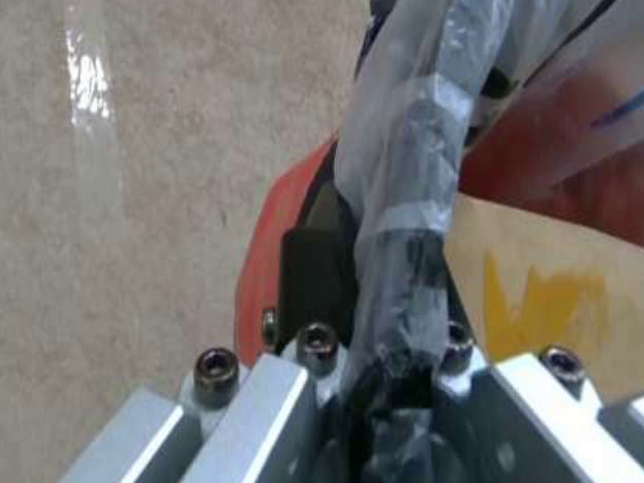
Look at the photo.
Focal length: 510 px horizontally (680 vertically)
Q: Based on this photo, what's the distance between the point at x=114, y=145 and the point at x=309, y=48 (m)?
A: 0.296
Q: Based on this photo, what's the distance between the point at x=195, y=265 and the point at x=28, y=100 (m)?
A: 0.205
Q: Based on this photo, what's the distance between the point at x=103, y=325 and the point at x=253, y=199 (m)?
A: 0.191
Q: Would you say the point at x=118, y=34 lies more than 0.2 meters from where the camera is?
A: yep
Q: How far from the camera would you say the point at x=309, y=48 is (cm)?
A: 69.2
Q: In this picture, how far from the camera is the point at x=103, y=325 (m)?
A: 0.449
